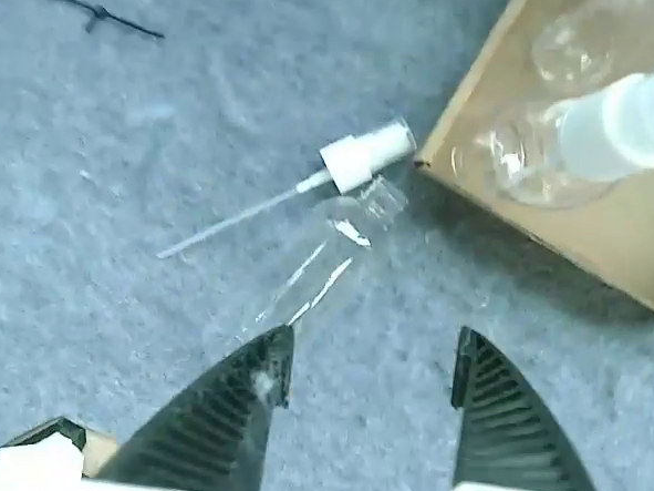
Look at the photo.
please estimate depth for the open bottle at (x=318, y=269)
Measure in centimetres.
24.4 cm
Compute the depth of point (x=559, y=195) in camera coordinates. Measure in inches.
8.9 in
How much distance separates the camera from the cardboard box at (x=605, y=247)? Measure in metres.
0.226 m
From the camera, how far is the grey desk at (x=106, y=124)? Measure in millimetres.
248 mm
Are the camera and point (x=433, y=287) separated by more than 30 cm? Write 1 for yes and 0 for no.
0
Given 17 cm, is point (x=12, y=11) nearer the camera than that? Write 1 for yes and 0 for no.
0
